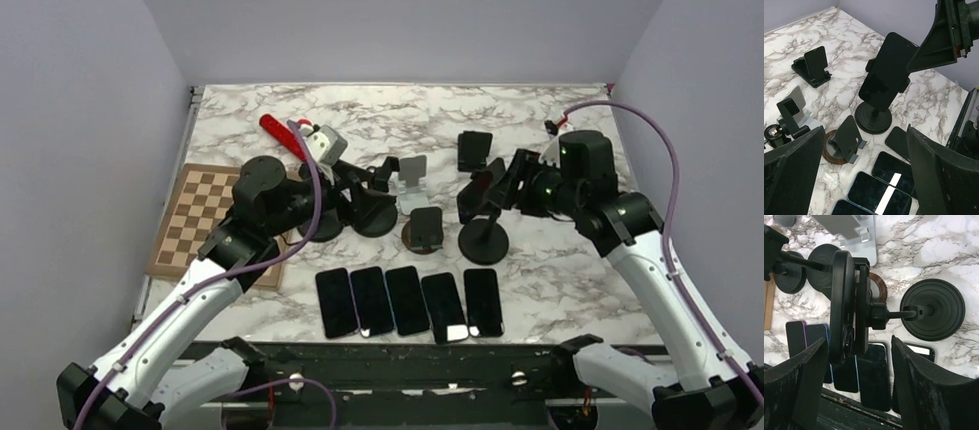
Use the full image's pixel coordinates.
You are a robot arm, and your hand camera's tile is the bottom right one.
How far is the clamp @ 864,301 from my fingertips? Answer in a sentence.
The distance separating the clamp @ 864,301 from the fingertips is 0.044 m.
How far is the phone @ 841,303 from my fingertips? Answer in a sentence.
The distance separating the phone @ 841,303 from the fingertips is 0.033 m.
